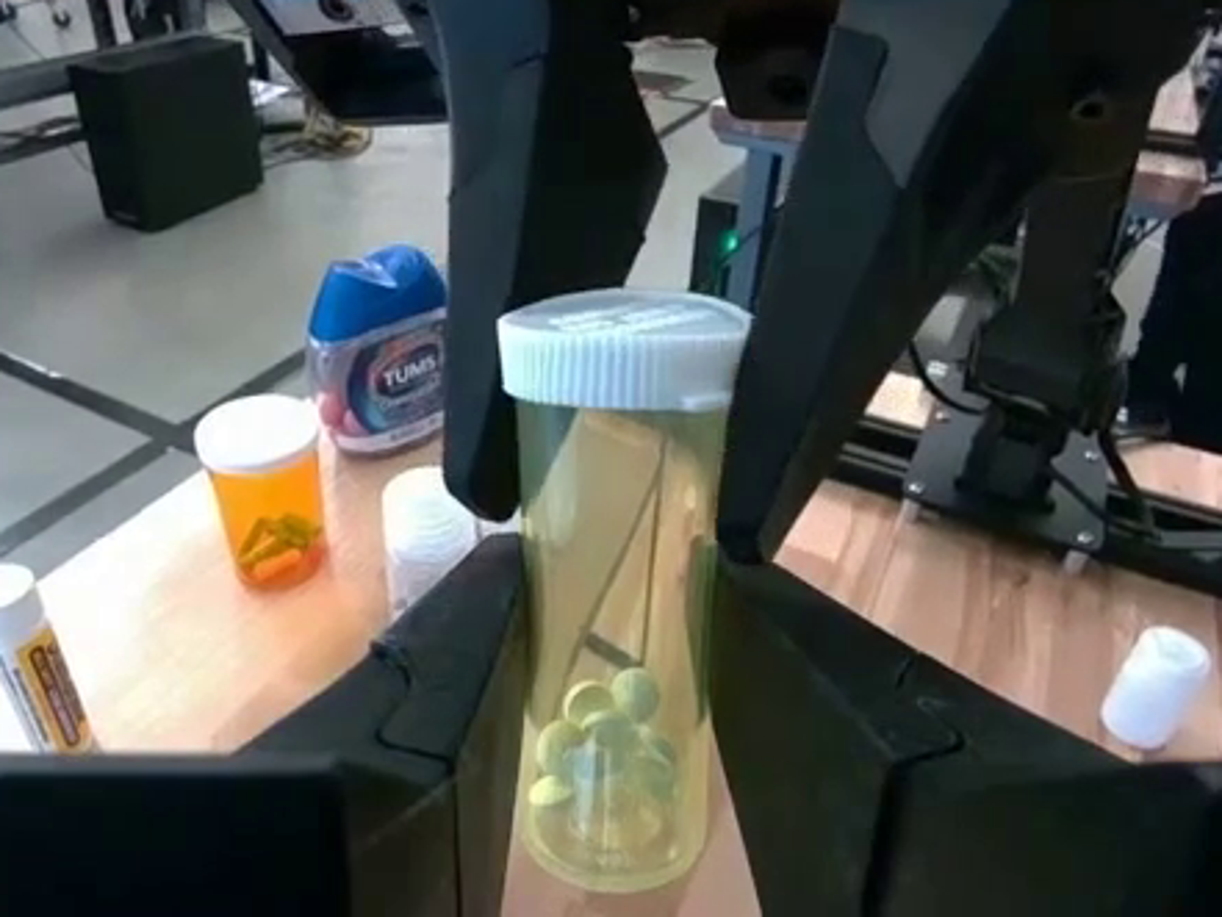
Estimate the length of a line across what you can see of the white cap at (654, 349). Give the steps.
Actual size ≈ 2.5 cm
Opposite edges: (499, 346), (740, 352)
Size in pixels = √((740 − 499)² + (352 − 346)²) = 241 px
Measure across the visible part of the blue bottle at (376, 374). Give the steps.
Actual size ≈ 9.3 cm
Opposite edges: (376, 253), (376, 452)
Size in pixels = 452 − 253 = 199 px
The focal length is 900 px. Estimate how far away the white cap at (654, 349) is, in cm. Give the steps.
Depth = focal length × actual size / size in pixels = 900 × 2.5 / 241 = 9.3 cm
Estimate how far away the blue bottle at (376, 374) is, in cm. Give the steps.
Depth = focal length × actual size / size in pixels = 900 × 9.3 / 199 = 42.1 cm
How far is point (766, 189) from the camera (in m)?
1.712
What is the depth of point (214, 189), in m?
3.284
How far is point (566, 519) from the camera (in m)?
0.094
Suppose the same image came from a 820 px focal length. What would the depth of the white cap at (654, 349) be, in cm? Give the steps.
Depth = focal length × actual size / size in pixels = 820 × 2.5 / 241 = 8.5 cm
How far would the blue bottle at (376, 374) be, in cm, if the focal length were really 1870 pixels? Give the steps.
Depth = focal length × actual size / size in pixels = 1870 × 9.3 / 199 = 87.4 cm
